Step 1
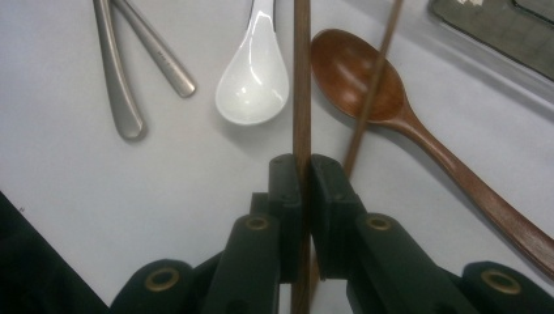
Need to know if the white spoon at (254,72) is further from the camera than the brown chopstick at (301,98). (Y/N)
Y
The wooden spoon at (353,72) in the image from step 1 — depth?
166 mm
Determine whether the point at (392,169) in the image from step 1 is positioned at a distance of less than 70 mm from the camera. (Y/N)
N
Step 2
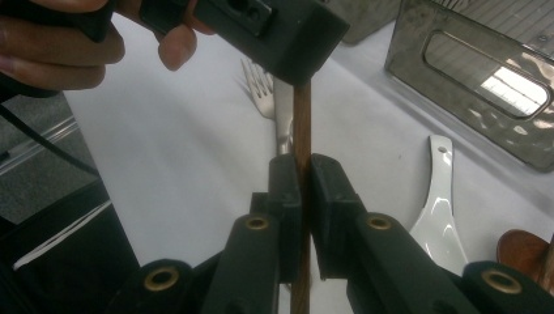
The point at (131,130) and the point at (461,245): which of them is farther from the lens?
the point at (131,130)
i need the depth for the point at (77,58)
144 mm
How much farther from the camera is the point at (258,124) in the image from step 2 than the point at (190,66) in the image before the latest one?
62 mm
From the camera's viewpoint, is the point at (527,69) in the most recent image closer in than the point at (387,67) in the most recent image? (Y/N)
Y
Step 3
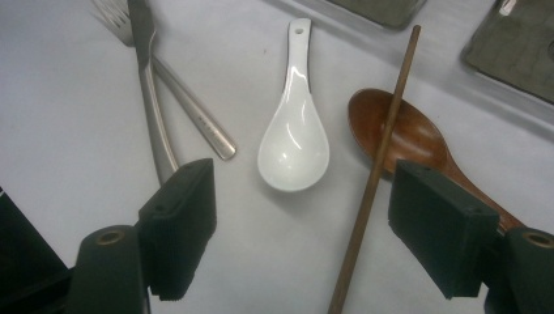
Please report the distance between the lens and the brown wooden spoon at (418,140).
163 mm
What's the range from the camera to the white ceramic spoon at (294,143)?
173 mm
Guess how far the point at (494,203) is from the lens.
156 mm
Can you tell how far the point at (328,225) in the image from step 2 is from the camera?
70 mm
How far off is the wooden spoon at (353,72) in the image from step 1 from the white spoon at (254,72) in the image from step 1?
59 mm
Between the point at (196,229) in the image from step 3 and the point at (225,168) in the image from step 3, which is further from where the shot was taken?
the point at (225,168) in the image from step 3
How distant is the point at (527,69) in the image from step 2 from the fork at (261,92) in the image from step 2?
189 mm
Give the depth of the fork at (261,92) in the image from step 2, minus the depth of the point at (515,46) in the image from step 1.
101 mm
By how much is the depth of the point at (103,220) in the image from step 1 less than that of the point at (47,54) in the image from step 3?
76 mm
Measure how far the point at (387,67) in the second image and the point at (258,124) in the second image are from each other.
129 mm
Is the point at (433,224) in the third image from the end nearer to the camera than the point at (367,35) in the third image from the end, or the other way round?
the point at (433,224) in the third image from the end
